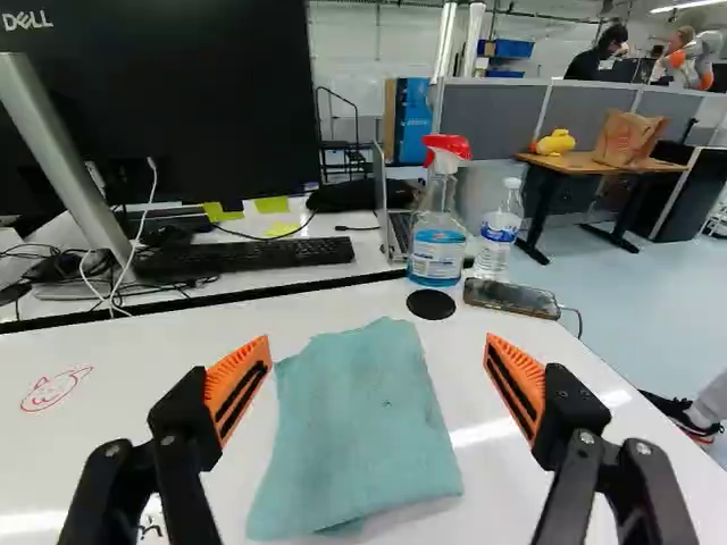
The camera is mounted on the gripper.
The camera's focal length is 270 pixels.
1. Which is the far one, the surface at [620, 438] or the surface at [428, 52]?
the surface at [428, 52]
2. Which is the far one, the surface at [658, 354] or the surface at [372, 130]?
the surface at [372, 130]
3. Which is the far one, the surface at [361, 27] or the surface at [656, 346]?
the surface at [361, 27]
4. Not the pixel distance, the real one: how far is the surface at [620, 438] from the surface at [656, 346]? Round it.
1.6 meters
5. depth of the surface at [659, 278]
Round it.
1.9 meters
